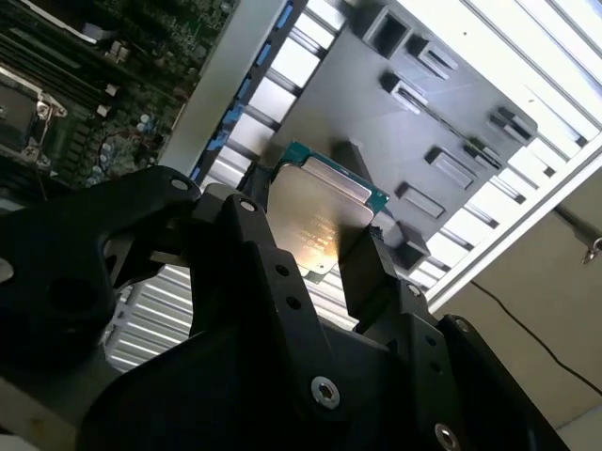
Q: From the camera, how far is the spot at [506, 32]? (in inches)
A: Approximately 13.0 inches
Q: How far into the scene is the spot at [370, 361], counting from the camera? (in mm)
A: Approximately 84 millimetres
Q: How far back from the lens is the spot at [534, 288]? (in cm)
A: Approximately 161.0 centimetres
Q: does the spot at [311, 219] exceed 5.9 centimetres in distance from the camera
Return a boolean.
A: True
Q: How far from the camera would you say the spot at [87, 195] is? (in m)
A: Approximately 0.083 metres
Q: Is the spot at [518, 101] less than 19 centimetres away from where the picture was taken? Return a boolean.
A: False
